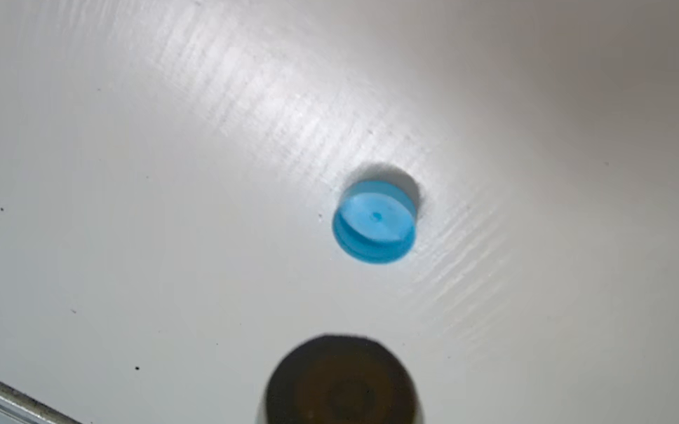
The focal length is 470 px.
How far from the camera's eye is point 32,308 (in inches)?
8.22

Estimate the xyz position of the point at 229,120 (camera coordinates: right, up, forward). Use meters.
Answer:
(-0.032, 0.025, 0.138)

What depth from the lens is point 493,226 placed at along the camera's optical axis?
144mm

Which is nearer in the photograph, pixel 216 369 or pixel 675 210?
pixel 675 210

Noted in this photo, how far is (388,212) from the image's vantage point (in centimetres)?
14.3

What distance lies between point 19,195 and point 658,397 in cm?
24.3

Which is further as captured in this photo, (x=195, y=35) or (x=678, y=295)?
(x=678, y=295)

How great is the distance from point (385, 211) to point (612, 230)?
0.067 metres

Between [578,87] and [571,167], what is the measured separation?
0.072 ft

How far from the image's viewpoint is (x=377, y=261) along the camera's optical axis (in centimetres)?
15.2

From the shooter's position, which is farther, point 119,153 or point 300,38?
point 119,153

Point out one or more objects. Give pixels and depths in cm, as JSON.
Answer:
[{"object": "blue-and-white round stamp", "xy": [340, 409], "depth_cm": 6.8}, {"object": "white bench", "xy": [24, 54], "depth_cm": 13.6}]

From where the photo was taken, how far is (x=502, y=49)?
0.377 ft

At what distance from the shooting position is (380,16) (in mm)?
115

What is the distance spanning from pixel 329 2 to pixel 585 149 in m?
0.076

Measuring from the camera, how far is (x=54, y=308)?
20.6 centimetres

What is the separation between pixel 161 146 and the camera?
0.147m

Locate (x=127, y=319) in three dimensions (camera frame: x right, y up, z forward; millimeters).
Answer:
(-91, -43, 203)
